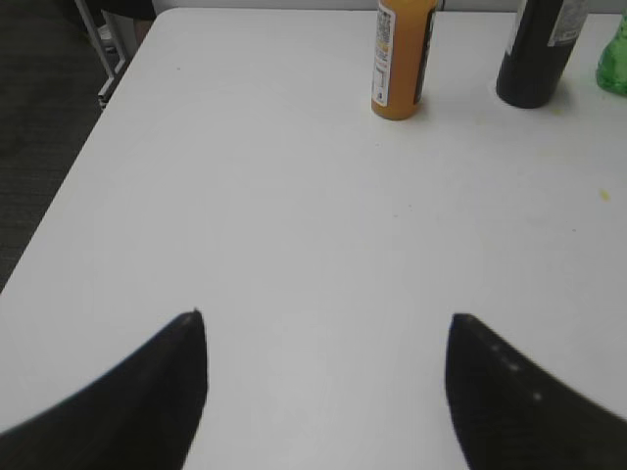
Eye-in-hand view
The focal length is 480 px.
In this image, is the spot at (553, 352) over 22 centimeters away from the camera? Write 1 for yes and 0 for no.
1
